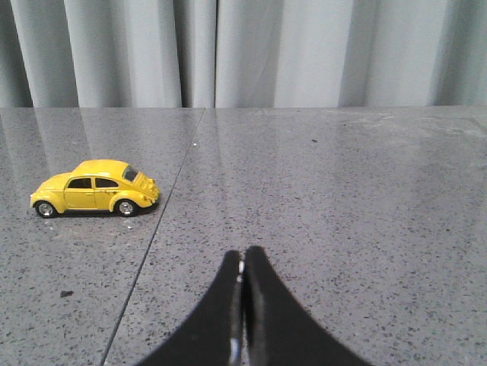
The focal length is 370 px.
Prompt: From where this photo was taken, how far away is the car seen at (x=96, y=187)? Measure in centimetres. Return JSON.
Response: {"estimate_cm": 31.9}

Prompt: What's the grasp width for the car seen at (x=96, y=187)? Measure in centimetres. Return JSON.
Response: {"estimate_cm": 4.8}

